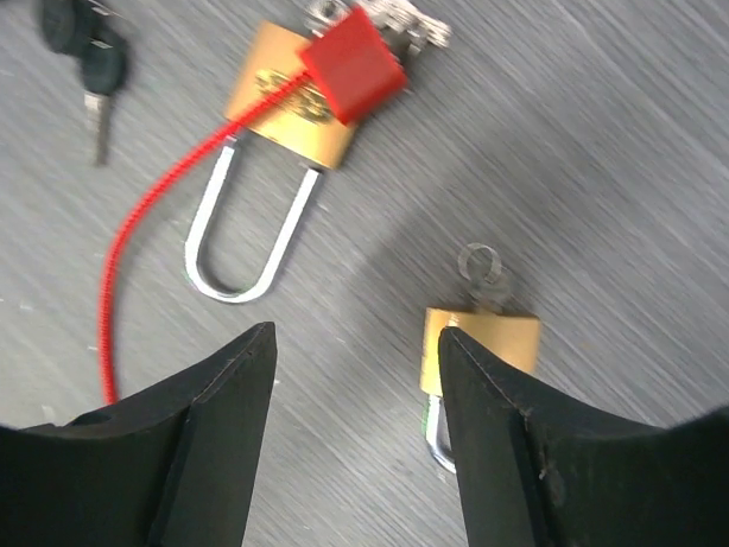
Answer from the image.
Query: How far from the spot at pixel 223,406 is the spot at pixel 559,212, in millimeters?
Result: Approximately 167 millimeters.
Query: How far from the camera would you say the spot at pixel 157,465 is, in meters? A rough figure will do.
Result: Approximately 0.07 meters.
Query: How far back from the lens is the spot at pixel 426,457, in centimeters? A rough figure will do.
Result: Approximately 23 centimeters.
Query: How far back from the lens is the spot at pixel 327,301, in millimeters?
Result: Approximately 226 millimeters.
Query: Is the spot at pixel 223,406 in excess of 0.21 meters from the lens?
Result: No.
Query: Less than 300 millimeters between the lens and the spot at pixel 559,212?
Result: Yes.
